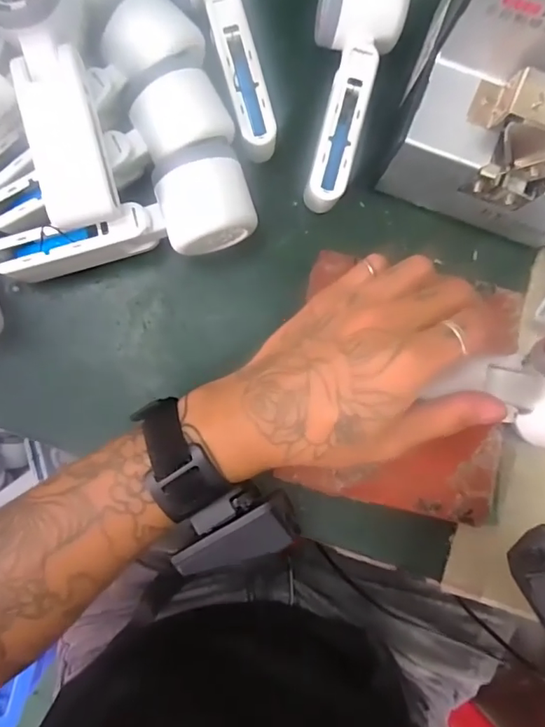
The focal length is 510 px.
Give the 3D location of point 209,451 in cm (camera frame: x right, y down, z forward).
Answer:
(-3.2, 4.4, 26.3)

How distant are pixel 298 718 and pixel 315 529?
0.117 metres

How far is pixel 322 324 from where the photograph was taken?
27.5cm

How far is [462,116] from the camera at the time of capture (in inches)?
11.16

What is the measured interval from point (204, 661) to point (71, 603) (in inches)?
5.92

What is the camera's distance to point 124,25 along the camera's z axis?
0.297 meters

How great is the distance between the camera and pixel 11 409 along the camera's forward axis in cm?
33.3

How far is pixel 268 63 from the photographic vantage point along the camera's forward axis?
1.120 feet

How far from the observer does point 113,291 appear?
13.70 inches

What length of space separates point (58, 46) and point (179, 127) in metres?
0.080

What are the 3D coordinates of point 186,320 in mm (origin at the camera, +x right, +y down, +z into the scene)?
(-60, -30, 352)

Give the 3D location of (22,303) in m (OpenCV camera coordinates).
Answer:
(-0.171, -0.041, 0.341)

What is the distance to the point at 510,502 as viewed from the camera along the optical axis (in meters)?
0.355

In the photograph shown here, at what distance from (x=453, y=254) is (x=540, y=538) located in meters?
0.188

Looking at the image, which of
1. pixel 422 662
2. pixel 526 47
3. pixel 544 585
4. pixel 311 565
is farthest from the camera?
pixel 311 565

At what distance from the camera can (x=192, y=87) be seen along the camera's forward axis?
11.95 inches

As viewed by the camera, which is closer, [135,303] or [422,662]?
[135,303]

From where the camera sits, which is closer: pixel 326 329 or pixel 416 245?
pixel 326 329

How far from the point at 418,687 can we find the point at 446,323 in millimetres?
374

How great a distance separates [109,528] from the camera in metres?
0.265

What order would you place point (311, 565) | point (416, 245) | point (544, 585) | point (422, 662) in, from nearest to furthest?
1. point (544, 585)
2. point (416, 245)
3. point (422, 662)
4. point (311, 565)

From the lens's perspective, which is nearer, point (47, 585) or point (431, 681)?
point (47, 585)

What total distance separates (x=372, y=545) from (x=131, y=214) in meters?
0.267
